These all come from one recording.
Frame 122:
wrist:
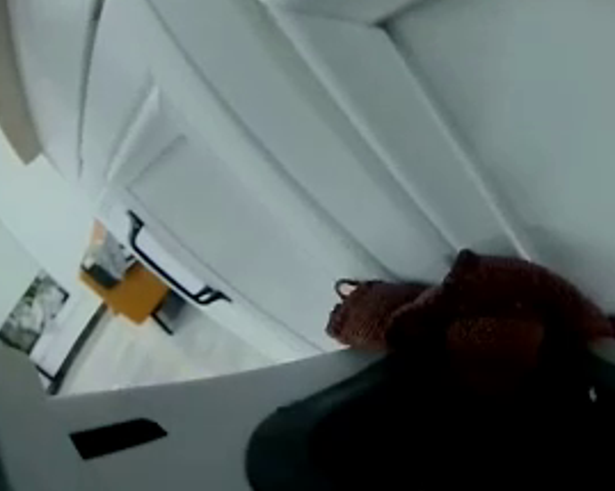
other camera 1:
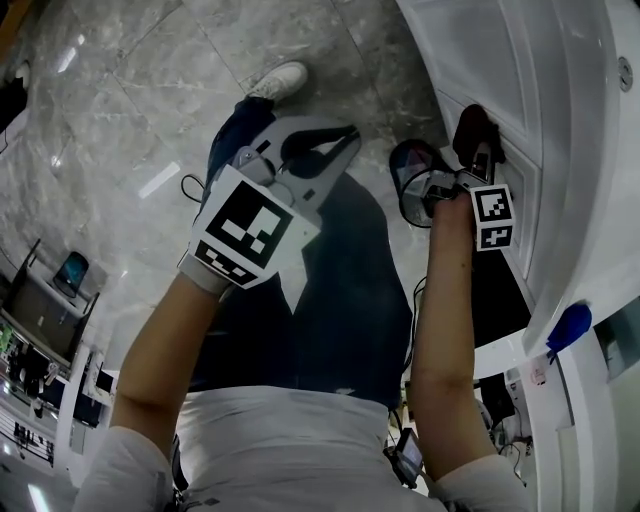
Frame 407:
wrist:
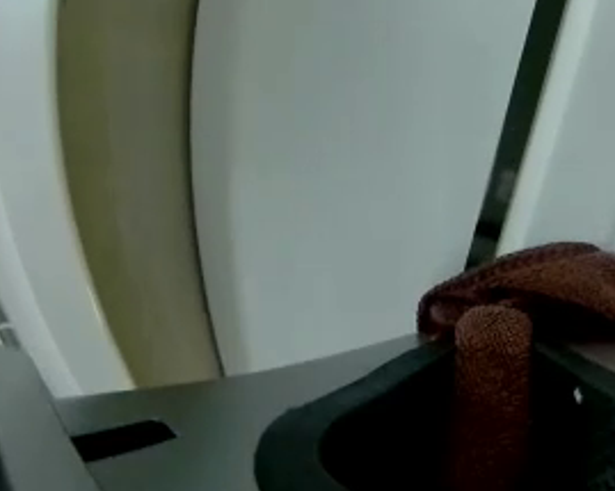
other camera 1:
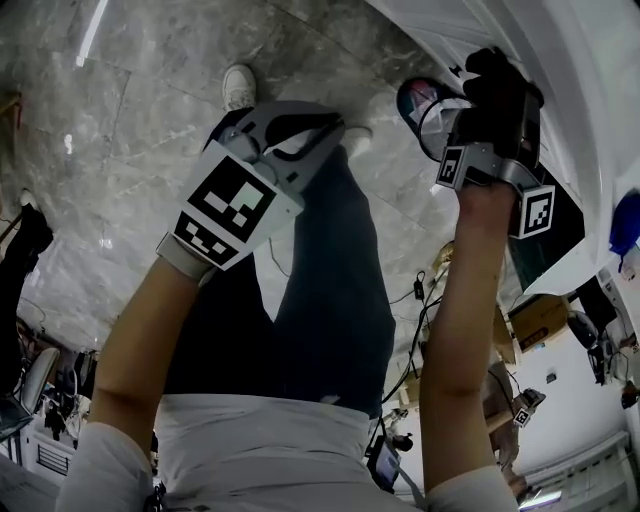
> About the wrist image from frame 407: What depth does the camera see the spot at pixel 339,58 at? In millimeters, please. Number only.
80
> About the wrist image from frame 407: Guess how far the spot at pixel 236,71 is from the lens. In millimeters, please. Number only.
94
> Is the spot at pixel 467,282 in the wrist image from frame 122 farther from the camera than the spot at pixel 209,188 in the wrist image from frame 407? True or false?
false
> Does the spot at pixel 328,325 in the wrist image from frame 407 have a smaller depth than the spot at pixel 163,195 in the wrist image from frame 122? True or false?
true
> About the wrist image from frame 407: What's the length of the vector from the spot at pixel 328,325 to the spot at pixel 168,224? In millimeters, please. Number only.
63
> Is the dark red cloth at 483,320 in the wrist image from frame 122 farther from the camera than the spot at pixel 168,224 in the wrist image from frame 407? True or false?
false
